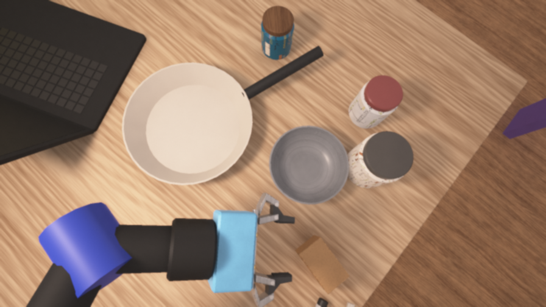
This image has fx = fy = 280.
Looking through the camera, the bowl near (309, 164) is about 55.8 cm away.
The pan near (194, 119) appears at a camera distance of 57.2 cm.
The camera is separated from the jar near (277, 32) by 52.1 cm.
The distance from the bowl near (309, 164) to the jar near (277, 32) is 25.5 cm.
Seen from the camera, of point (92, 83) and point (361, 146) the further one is point (92, 83).
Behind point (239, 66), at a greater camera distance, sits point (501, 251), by 83.3 cm.
